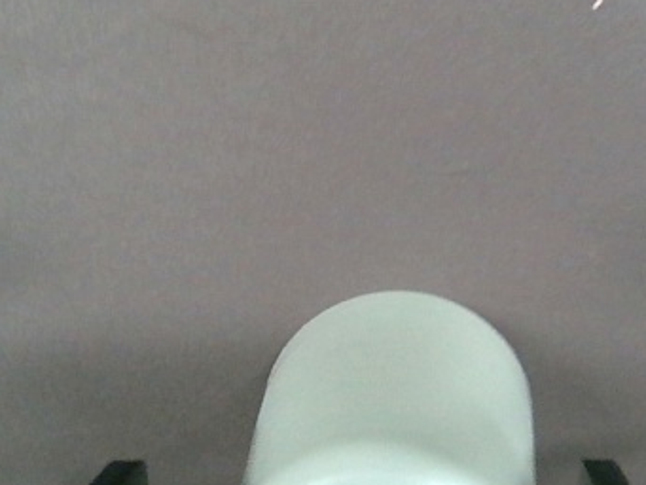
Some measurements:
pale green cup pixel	383,482
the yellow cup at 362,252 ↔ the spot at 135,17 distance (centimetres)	No yellow cup in view.
